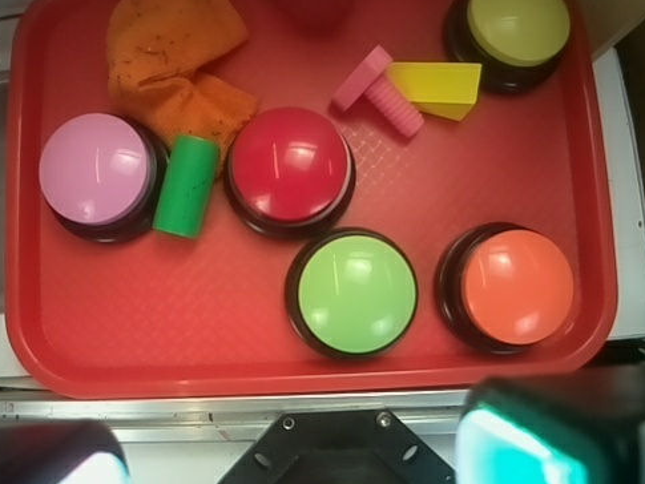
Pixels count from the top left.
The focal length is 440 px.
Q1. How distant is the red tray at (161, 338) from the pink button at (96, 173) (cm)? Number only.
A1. 11.0

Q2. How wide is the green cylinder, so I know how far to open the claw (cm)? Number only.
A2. 2.8

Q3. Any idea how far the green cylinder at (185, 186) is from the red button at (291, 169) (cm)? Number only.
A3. 6.4

